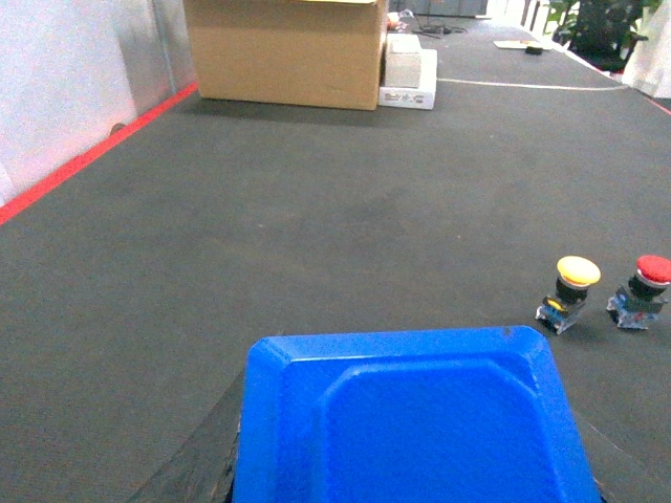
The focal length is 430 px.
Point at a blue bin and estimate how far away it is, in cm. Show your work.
Position in the image: (455, 416)
Edges: (242, 414), (570, 414)
Apparent span = 570 - 242 = 328 px
Actual span ≈ 5.1 cm
Depth = focal length · actual span / apparent span = 430 · 5.1 / 328 = 6.7 cm
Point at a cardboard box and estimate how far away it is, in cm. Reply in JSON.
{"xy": [420, 96], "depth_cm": 106.1}
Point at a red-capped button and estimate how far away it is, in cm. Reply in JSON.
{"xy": [653, 266], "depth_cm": 42.2}
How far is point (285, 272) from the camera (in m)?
0.530
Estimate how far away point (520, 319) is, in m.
0.468
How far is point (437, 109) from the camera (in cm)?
108.5
